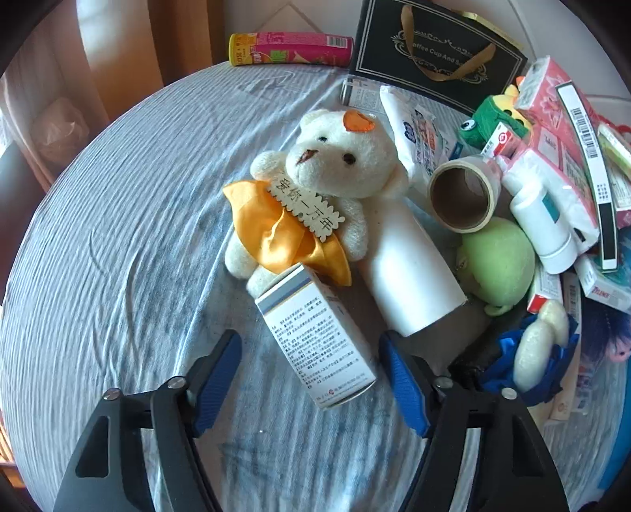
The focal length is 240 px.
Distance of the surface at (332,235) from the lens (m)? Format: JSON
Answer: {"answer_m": 0.112}
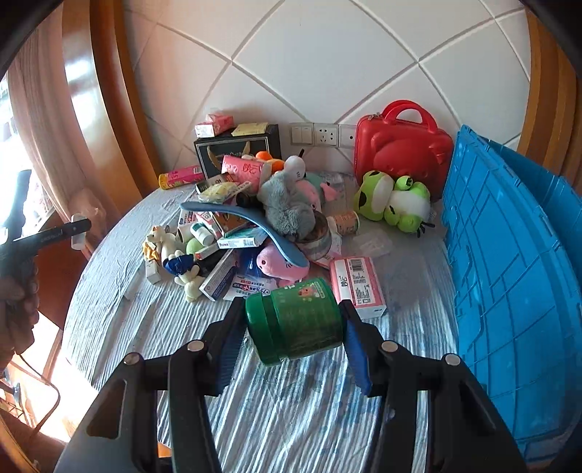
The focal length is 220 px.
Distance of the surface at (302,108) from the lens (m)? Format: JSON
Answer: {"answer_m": 0.646}
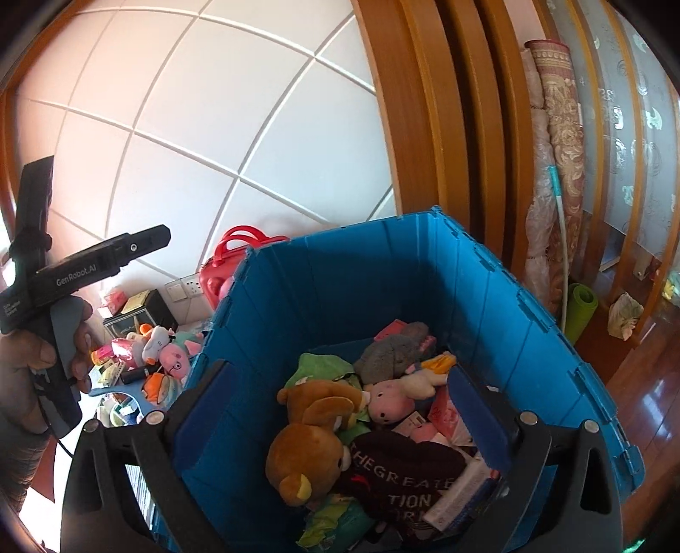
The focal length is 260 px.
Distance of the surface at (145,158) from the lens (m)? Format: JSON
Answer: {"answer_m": 0.580}
